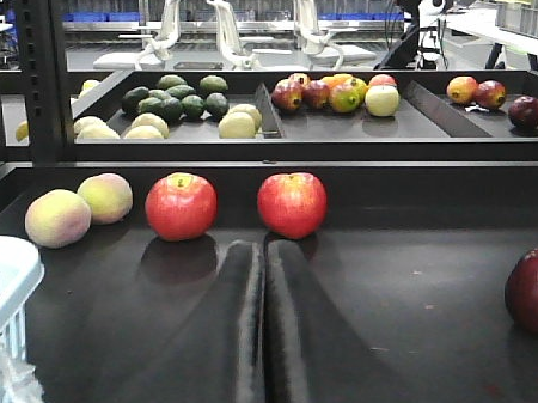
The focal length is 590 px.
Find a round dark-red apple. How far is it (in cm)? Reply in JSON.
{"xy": [291, 197], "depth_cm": 79.6}
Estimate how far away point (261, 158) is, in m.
1.025
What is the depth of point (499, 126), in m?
1.372
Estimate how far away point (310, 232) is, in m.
0.840
